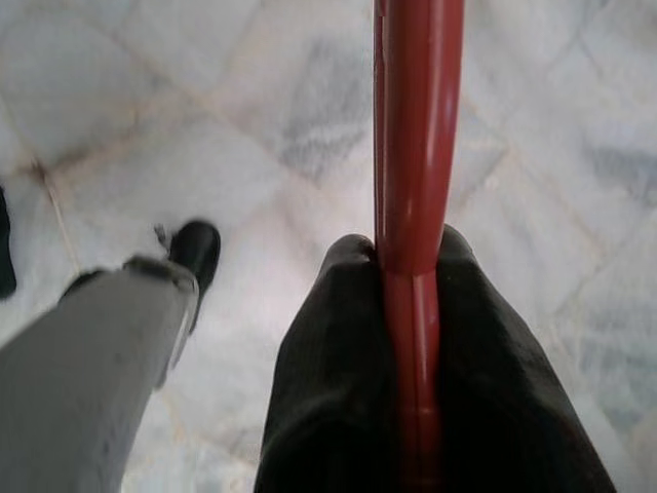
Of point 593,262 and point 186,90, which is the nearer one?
point 186,90

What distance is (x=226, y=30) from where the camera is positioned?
58.6cm

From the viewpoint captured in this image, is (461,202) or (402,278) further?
(461,202)

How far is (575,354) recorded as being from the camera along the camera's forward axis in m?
0.765

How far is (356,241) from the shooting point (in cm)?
8.2

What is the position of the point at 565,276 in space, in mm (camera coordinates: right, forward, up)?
(415, 731, -67)

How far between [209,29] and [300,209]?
0.930 ft

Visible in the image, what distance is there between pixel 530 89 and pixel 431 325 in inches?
28.34

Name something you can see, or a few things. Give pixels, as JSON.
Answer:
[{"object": "red hanger", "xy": [417, 123]}]

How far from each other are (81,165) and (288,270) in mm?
335

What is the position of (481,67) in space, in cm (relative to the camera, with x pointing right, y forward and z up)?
(23.7, 64.7, 26.7)

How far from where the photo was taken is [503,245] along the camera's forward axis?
70.4cm

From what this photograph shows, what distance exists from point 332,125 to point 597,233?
0.503 metres

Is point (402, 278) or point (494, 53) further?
point (494, 53)

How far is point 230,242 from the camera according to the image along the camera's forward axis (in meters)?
0.639

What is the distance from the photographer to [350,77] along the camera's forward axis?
24.44 inches

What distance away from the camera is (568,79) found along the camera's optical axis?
671 millimetres

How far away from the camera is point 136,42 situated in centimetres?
57.3
